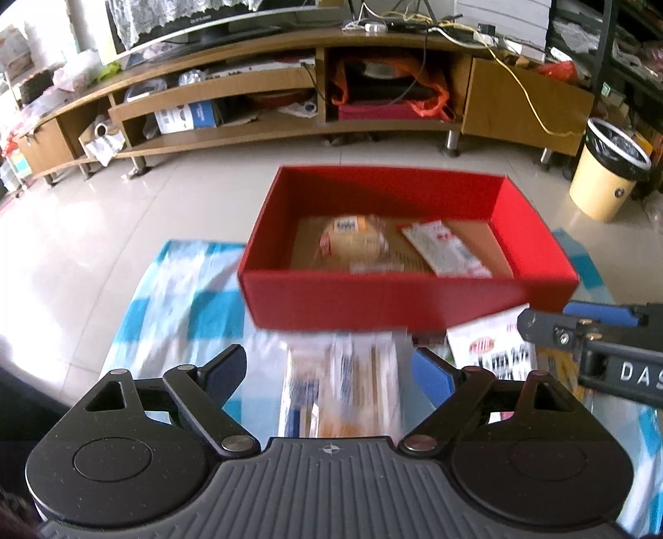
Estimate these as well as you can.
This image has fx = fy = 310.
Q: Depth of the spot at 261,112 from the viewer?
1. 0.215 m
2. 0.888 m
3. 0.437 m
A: 2
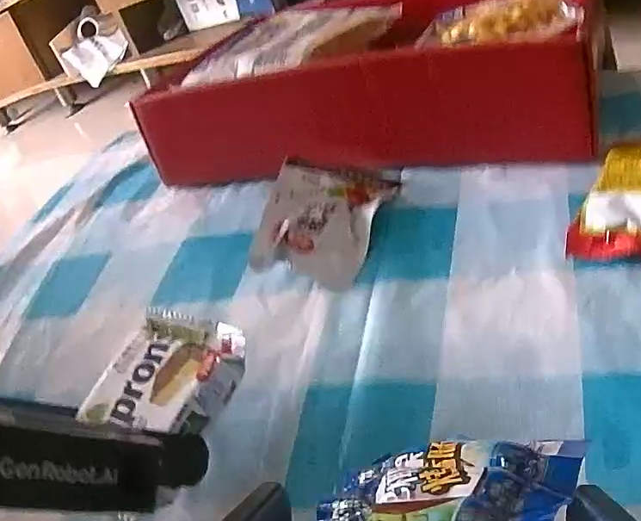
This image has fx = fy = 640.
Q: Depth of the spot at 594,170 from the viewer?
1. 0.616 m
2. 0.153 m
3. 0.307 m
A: 3
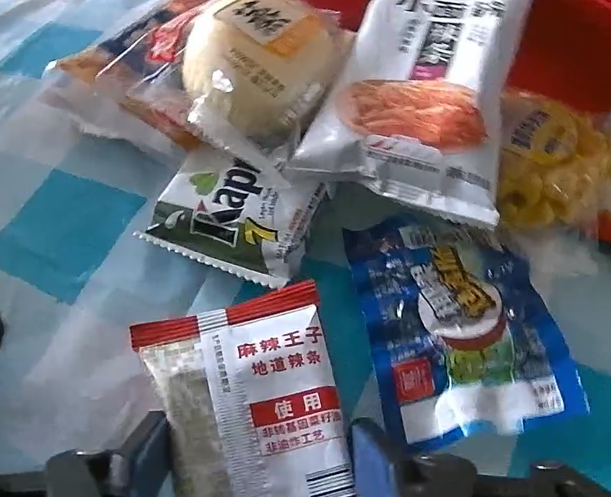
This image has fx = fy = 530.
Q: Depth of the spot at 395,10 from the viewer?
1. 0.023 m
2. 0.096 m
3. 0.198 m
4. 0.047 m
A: 3
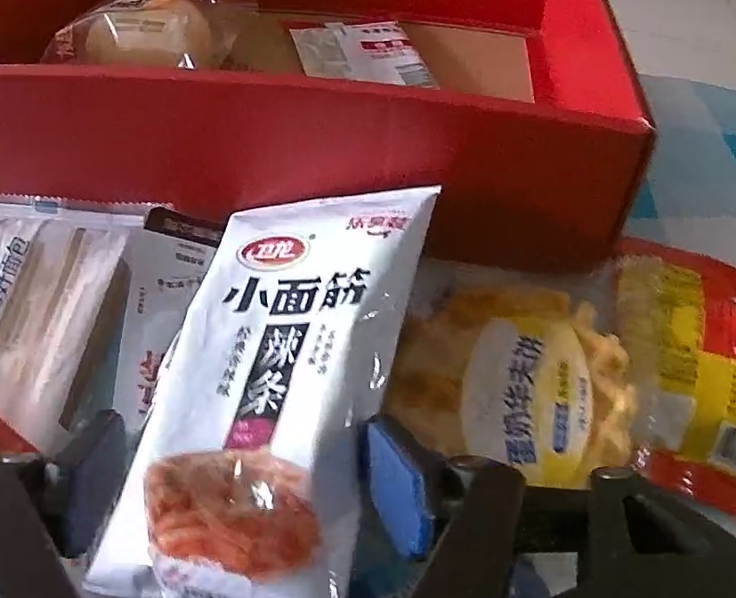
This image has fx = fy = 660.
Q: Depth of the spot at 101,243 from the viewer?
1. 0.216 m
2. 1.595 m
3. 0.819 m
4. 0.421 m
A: 1
